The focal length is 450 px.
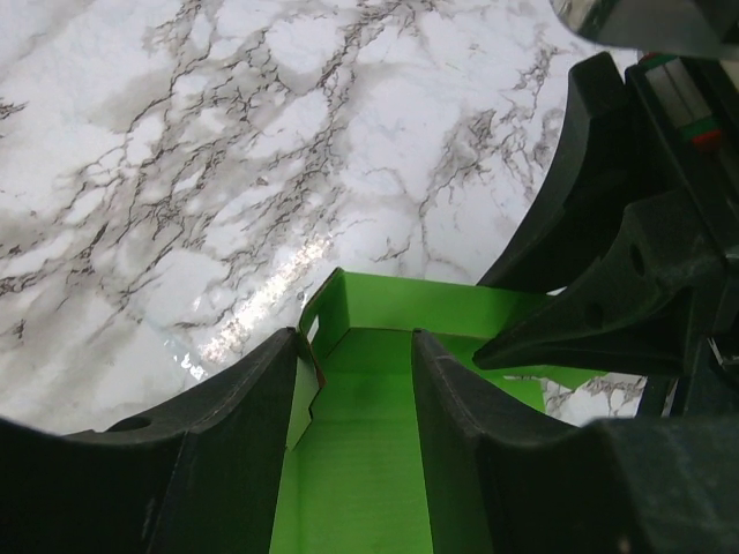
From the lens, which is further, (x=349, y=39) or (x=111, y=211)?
(x=349, y=39)

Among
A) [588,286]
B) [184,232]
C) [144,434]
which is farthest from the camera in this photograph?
[184,232]

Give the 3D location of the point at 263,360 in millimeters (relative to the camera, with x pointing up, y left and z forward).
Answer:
(-19, 27, 110)

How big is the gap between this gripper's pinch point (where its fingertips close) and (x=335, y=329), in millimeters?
16

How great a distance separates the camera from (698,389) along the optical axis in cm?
33.1

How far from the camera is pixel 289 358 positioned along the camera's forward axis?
130 millimetres

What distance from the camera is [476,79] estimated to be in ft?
1.20

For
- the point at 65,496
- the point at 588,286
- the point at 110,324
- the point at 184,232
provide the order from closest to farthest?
the point at 65,496
the point at 588,286
the point at 110,324
the point at 184,232

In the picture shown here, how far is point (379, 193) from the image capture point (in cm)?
28.3

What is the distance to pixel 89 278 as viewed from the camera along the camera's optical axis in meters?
0.20

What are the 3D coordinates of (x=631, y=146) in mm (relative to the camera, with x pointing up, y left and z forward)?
(38, -72, 125)

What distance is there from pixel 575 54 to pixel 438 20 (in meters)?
0.16

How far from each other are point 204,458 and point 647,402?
32.7 centimetres

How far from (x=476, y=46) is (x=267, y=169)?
0.24 m

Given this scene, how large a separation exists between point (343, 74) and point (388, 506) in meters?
0.27

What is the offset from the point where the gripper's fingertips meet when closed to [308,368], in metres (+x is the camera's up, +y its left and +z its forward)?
(-0.012, 0.016, 0.012)

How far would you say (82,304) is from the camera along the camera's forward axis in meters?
0.20

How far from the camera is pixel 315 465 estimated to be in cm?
20.8

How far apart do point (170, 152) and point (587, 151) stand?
20.5cm

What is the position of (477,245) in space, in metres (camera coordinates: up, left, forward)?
(0.025, -0.069, 0.298)

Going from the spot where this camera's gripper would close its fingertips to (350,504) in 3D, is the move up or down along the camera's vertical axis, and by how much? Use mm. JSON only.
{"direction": "down", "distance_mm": 84}

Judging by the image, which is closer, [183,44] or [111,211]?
[111,211]

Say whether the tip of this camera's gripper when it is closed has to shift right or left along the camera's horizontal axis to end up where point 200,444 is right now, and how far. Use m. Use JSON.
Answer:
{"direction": "left", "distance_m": 0.018}

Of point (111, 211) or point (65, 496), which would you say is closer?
point (65, 496)

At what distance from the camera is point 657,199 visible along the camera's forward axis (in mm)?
99

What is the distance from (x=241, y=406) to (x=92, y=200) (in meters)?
0.18

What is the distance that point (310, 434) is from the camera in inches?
8.35
